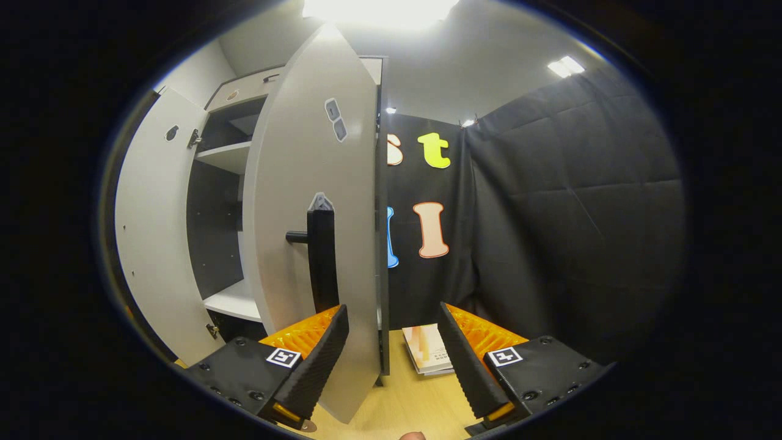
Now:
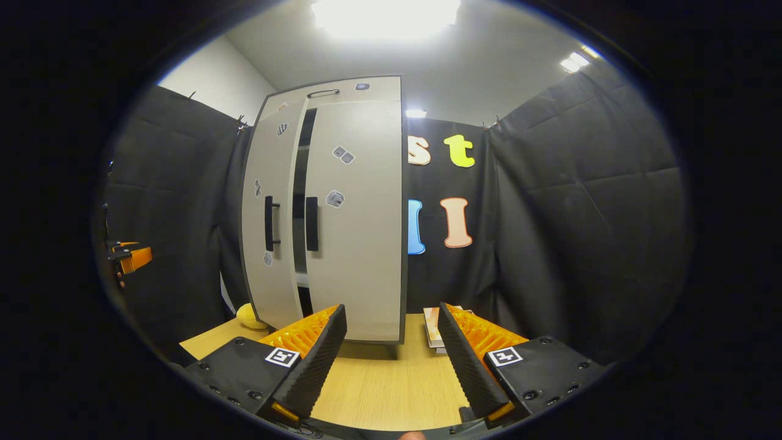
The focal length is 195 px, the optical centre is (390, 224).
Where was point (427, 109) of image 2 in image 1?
[401, 104]
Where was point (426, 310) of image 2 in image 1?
[406, 331]
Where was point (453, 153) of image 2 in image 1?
[427, 153]
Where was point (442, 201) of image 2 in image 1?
[416, 207]
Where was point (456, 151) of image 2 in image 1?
[430, 151]
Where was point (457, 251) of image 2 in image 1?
[433, 261]
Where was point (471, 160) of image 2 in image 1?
[447, 161]
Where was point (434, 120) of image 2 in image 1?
[407, 116]
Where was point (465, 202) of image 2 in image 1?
[441, 207]
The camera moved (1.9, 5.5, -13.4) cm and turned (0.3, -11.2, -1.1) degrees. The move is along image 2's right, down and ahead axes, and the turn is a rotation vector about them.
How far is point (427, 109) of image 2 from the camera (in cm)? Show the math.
In image 1: (401, 104)
Lens distortion: too large to triangulate
Depth by eye ~ 117.3 cm
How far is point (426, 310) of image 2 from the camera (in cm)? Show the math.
In image 1: (406, 331)
Lens distortion: too large to triangulate
Depth by eye ~ 74.5 cm
